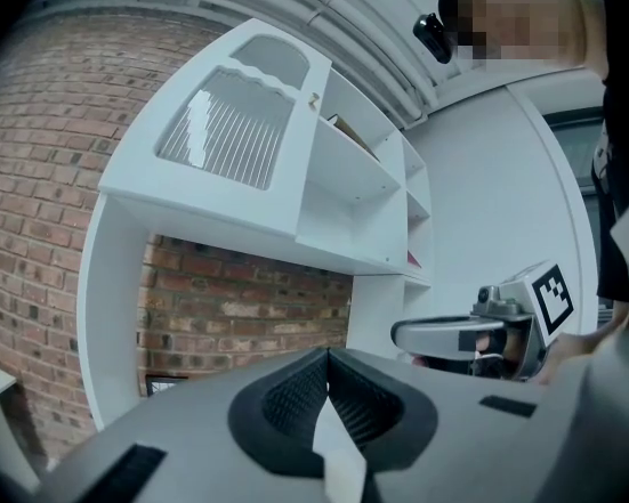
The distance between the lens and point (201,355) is 16.5 inches.
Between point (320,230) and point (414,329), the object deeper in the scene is point (320,230).
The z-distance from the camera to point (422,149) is 46.3 inches.
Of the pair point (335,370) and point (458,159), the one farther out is point (458,159).
